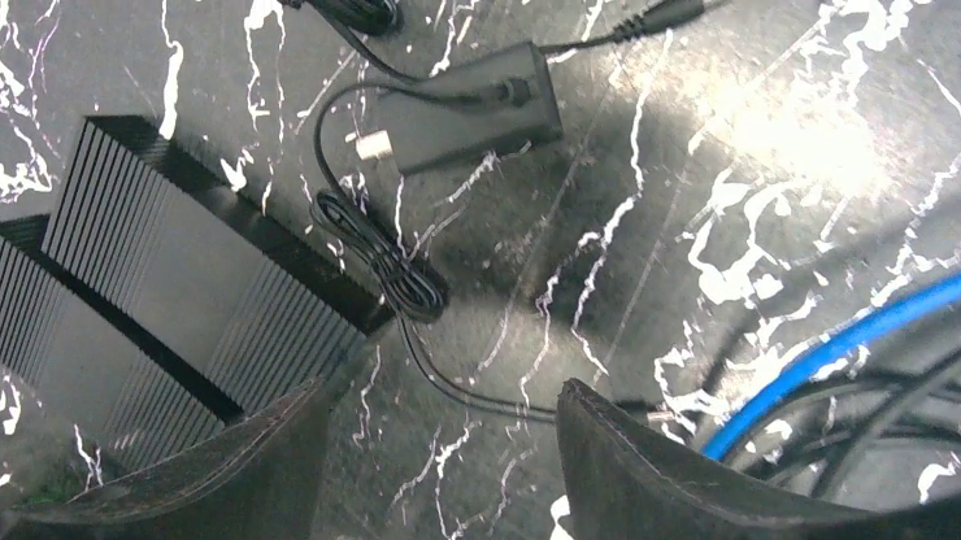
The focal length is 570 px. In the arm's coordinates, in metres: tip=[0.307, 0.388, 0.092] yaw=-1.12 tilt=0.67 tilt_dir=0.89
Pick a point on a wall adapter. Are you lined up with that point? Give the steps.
Wall adapter: pixel (434, 135)
Going straight down, the gripper lands at: (502, 316)
Offset right in the image ~ -0.014 m
Offset up in the image ~ 0.066 m
Image right, in the arm's axes = (cos(yaw), sin(yaw)) = (cos(-1.12), sin(-1.12)) = (0.436, -0.900)
Image up, in the arm's axes = (-sin(yaw), cos(yaw)) = (0.900, 0.436)
Move = offset right * image right + offset up * image up = -0.014 * (0.436, -0.900) + 0.066 * (0.900, 0.436) = (0.053, 0.041) m
New position = tip + move = (0.307, 0.388) + (0.053, 0.041) = (0.360, 0.429) m
Distance to move = sqrt(0.053**2 + 0.041**2) = 0.067 m
Lined up (within 0.02 m)? 0.067 >= 0.02, so no
